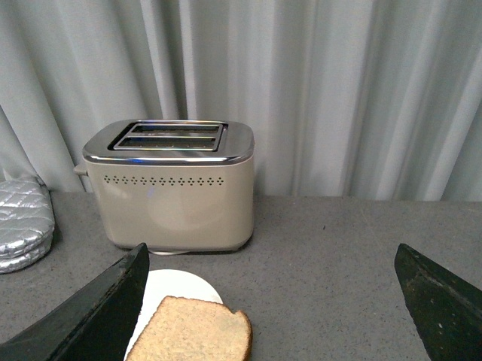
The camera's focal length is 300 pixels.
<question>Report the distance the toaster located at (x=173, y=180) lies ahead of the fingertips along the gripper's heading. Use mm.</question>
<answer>290mm</answer>
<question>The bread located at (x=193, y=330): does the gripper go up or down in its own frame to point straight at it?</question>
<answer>Down</answer>
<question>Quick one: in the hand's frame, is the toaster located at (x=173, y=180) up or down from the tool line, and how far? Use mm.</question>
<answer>Down 137mm</answer>
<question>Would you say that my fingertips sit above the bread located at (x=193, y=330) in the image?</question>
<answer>Yes</answer>
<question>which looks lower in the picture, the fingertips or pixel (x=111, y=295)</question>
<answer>Pixel (x=111, y=295)</answer>
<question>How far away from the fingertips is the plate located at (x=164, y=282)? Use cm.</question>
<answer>37.8cm</answer>
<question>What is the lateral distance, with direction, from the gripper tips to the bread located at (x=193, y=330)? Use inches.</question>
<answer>Left 2.6in</answer>
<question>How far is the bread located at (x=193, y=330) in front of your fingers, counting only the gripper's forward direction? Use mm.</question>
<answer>146mm</answer>
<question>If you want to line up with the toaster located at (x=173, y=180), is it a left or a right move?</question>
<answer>Left</answer>
